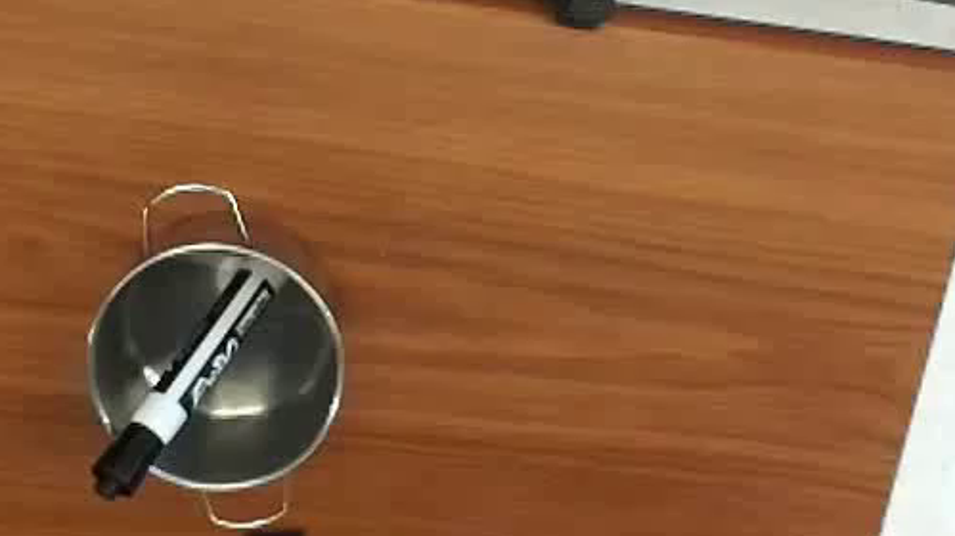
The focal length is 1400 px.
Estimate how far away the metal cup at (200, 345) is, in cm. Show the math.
Physical size ≈ 9.8 cm
Edges: (107, 297), (336, 416)
Apparent size = √((336 − 107)² + (416 − 297)²) = 258 px
Distance from the camera = focal length × physical size ÷ apparent size = 1400 × 9.8 ÷ 258 = 53.2 cm
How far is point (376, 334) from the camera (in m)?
0.58
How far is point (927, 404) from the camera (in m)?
1.40
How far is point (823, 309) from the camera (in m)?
0.59
